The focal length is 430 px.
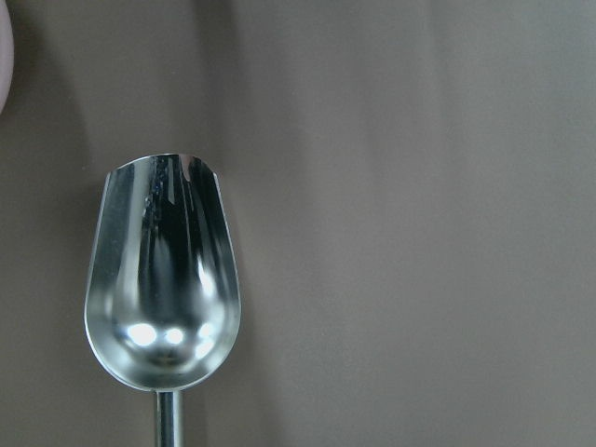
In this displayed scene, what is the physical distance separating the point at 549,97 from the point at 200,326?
274 mm

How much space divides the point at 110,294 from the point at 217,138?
122 mm

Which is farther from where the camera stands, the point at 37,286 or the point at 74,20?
the point at 37,286

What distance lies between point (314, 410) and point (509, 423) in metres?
0.146

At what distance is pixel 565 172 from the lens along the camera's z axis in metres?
0.291

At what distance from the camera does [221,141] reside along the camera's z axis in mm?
288

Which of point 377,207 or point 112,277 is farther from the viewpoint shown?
point 377,207

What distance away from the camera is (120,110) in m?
0.285

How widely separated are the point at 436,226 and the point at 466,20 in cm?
13.5

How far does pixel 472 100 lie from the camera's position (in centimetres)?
28.4

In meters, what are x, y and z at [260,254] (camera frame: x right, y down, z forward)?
(-0.027, 0.023, 0.301)

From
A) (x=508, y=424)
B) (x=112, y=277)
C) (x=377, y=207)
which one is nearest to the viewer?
(x=112, y=277)

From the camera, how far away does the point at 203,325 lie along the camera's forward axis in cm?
27.9

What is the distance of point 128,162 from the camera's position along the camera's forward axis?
0.291 meters

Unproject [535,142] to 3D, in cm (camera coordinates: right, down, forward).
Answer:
(15.9, -5.3, 28.8)

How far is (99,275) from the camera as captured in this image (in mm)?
272

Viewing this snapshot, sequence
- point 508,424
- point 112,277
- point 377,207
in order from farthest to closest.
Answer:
1. point 508,424
2. point 377,207
3. point 112,277

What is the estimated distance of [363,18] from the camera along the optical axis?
0.907ft

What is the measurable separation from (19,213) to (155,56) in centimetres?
14.3

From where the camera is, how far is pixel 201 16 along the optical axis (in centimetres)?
27.6

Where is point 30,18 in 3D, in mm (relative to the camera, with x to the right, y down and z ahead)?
(-174, -132, 277)

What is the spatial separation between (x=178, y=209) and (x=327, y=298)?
11.9 centimetres

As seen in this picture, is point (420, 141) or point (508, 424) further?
point (508, 424)
